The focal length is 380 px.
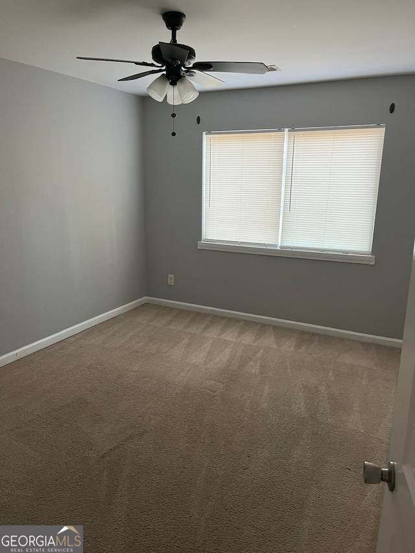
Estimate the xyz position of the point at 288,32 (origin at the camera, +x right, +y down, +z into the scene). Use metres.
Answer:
(0.48, -1.46, 2.29)

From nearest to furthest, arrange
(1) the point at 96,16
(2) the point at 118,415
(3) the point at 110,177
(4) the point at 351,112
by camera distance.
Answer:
1. (1) the point at 96,16
2. (2) the point at 118,415
3. (4) the point at 351,112
4. (3) the point at 110,177

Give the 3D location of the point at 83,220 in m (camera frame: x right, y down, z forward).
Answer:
(-1.24, -0.56, 3.81)

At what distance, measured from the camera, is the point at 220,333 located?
3947 millimetres

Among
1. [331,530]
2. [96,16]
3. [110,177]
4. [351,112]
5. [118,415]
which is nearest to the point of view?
[331,530]

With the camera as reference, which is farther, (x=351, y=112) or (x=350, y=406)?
(x=351, y=112)

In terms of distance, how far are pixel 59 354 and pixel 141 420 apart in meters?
1.29

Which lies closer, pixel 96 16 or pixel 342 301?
pixel 96 16

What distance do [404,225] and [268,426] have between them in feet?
7.23

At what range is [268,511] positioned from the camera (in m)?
1.84

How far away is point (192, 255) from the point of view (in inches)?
176

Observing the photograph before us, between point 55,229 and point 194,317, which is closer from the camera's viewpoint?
point 55,229

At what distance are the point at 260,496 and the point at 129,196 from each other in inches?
133

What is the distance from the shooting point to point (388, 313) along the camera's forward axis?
3.65 m

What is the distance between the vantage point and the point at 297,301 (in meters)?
4.03

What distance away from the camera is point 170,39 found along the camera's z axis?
250 cm

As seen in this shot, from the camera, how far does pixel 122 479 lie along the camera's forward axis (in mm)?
2014

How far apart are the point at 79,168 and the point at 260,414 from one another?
2.76 meters

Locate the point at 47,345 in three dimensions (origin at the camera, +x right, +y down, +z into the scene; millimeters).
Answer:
(-1498, 642, 3572)

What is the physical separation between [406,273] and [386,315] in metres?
0.44

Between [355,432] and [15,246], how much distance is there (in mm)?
2918

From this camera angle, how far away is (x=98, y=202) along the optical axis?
3.96 m

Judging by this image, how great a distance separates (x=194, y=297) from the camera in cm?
458
